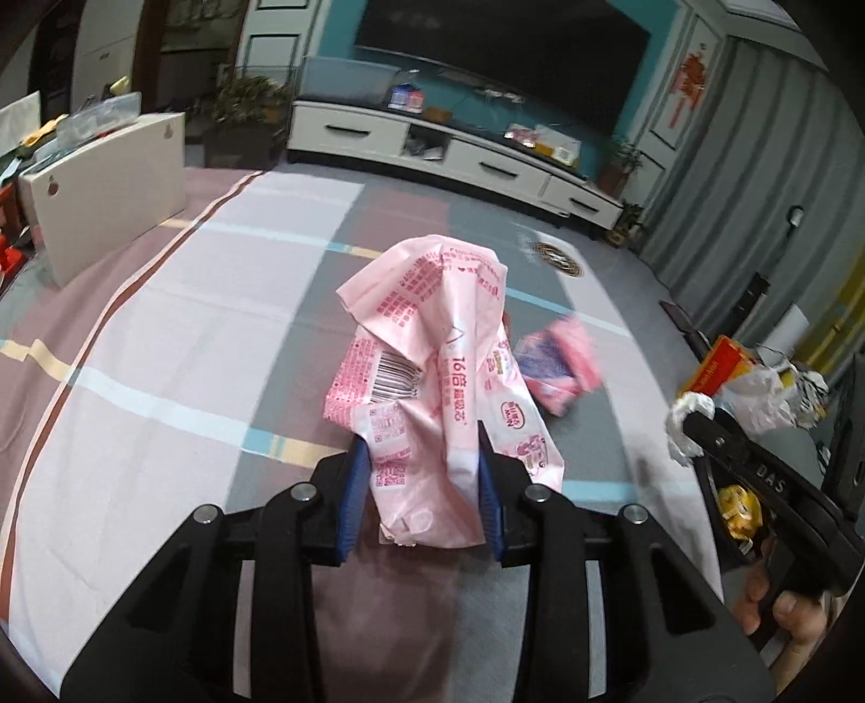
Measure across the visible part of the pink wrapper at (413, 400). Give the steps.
Actual size: about 7.1 cm
Edge pixels: (336, 423), (518, 369)
Apparent size = sqrt((518 - 336)^2 + (423 - 369)^2) = 190 px
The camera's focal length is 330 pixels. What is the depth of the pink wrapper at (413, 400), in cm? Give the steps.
Distance from the camera = focal length * actual size / apparent size = 330 * 7.1 / 190 = 12.3 cm
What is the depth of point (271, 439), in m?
0.16
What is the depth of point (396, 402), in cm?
11.2
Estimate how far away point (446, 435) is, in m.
0.10
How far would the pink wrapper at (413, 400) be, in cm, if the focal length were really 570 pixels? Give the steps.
Distance from the camera = focal length * actual size / apparent size = 570 * 7.1 / 190 = 21.3 cm
